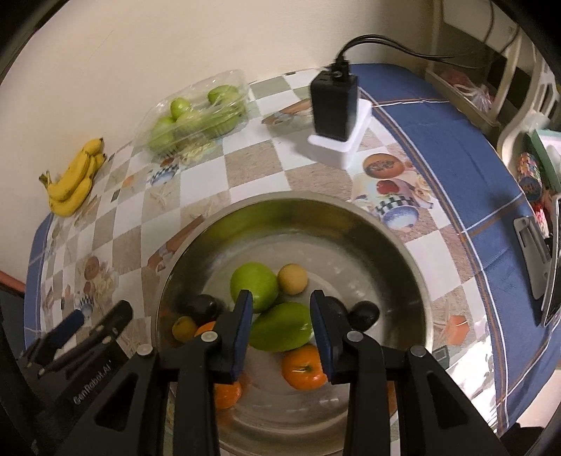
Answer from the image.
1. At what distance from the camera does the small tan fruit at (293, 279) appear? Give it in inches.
approximately 6.7 in
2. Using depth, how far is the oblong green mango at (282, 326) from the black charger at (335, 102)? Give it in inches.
approximately 7.5 in
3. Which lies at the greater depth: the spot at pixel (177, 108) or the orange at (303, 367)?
the spot at pixel (177, 108)
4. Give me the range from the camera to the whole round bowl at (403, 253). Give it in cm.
approximately 14.8 cm
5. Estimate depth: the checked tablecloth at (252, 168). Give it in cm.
approximately 24.7 cm
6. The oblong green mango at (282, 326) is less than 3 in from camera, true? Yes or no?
no
